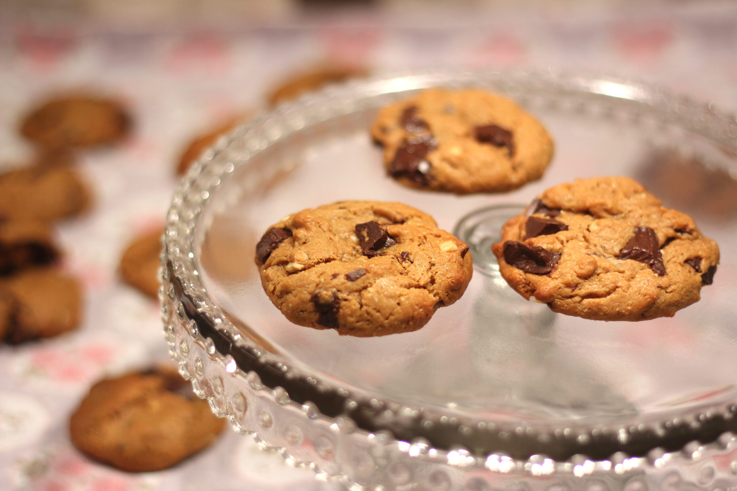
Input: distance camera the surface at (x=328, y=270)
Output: 34.0 cm.
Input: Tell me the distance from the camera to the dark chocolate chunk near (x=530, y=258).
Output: 35.0 cm.
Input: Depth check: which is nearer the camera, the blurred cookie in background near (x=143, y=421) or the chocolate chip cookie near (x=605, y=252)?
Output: The chocolate chip cookie.
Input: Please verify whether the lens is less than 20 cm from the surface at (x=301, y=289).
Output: No.
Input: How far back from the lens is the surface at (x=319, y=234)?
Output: 35.5 cm.
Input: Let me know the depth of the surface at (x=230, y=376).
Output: 32.8 cm.
